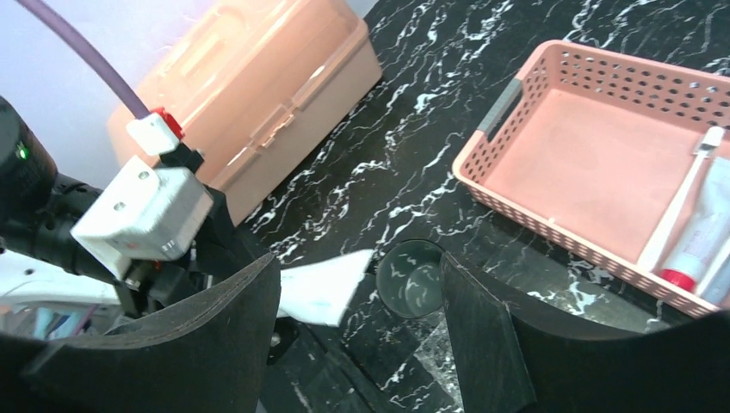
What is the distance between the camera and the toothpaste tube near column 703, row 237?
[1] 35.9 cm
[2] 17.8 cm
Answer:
1
